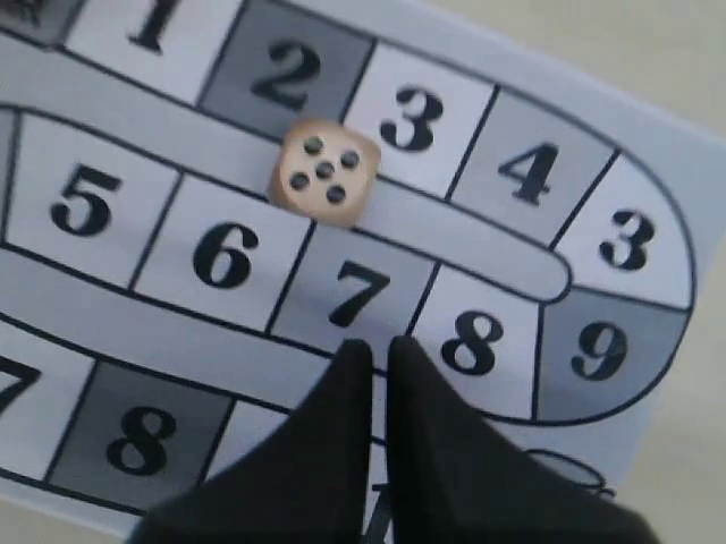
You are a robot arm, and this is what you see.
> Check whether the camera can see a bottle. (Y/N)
N
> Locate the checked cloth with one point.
checked cloth not found
> Distance from camera to the spot at (x=640, y=382): does it exceed 40 centimetres? (Y/N)
N
> Locate the board with one point.
(x=101, y=285)
